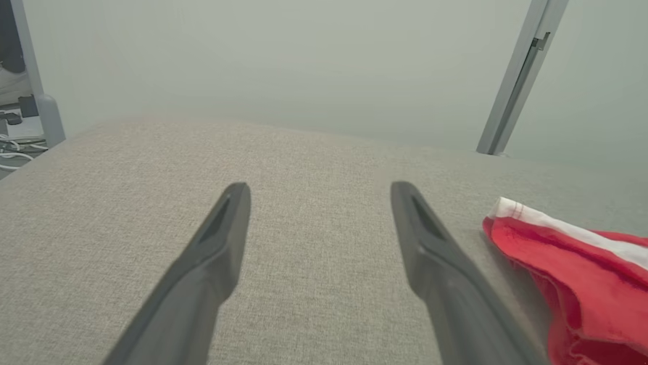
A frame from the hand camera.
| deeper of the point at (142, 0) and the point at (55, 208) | The point at (142, 0) |
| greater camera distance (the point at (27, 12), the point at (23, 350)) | The point at (27, 12) |
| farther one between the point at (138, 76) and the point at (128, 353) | The point at (138, 76) |
